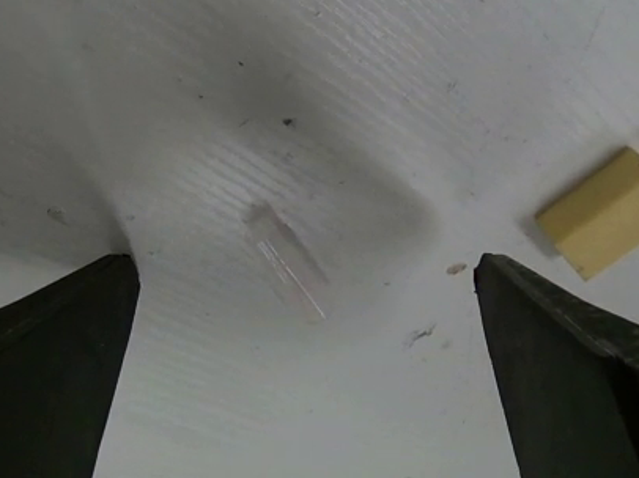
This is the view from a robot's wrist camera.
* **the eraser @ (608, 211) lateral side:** right
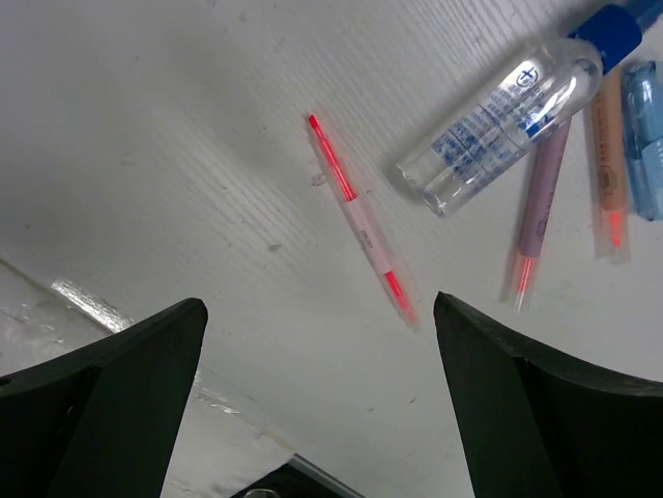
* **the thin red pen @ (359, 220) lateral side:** right
